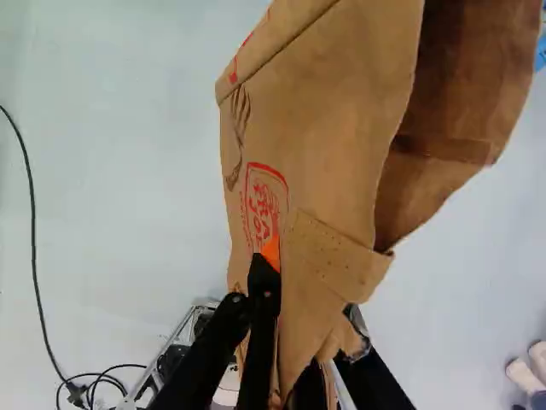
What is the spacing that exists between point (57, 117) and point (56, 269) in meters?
0.690

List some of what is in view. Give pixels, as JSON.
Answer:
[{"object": "crumpled brown paper bag", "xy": [321, 146]}]

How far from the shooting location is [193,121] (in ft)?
2.889

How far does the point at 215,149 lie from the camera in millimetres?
896

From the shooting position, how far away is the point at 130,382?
1.001 metres

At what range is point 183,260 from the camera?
3.113ft

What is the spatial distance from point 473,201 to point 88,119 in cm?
177.1

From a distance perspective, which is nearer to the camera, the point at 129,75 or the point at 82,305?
the point at 129,75

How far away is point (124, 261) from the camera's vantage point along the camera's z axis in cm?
94.5

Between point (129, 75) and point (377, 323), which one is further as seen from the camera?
point (377, 323)

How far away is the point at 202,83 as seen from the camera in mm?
861

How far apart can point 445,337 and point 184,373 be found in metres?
1.393

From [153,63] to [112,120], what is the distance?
30.3 centimetres

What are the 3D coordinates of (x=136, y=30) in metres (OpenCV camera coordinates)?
(-0.599, -0.761, 0.830)

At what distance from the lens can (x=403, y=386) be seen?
1.042m

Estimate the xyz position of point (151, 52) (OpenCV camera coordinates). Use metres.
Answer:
(-0.540, -0.671, 0.843)

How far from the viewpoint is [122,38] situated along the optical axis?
83.3 centimetres
